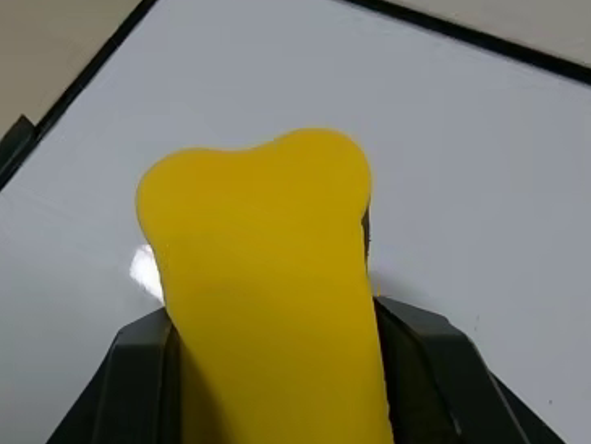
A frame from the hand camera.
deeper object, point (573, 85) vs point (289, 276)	point (573, 85)
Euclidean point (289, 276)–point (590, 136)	0.082 meters
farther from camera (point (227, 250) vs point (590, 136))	point (590, 136)
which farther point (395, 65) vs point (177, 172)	point (395, 65)
